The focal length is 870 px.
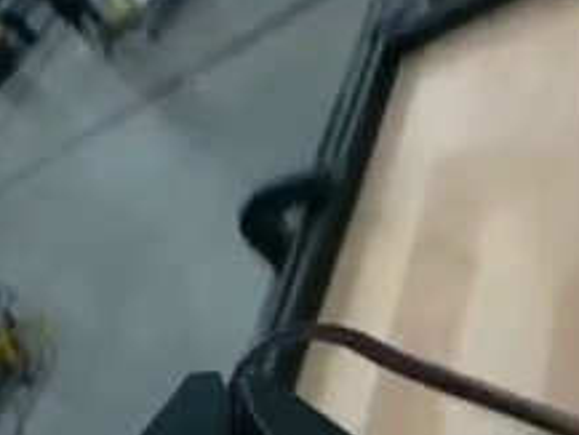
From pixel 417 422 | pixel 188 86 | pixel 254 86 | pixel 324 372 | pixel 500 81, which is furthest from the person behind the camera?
pixel 188 86

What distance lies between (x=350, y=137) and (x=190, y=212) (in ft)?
7.43

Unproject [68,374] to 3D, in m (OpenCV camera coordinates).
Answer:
(-0.697, 0.493, 2.624)

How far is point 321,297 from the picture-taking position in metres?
0.49

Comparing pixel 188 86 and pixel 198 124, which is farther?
pixel 188 86

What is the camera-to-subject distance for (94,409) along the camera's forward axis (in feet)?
7.82

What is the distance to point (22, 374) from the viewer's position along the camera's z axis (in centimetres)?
286.3

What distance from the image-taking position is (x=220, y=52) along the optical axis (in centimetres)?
356.0

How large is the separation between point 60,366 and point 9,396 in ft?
0.86

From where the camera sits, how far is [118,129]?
12.551ft

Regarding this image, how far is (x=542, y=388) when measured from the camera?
0.36 meters

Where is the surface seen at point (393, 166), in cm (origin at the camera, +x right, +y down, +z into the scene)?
(5.9, -3.0, 53.4)

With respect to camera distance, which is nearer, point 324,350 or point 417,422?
point 417,422

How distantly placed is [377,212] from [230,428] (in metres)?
0.43

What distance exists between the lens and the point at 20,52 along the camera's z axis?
5380 millimetres

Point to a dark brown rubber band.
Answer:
(414, 366)

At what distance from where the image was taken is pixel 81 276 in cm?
306.4
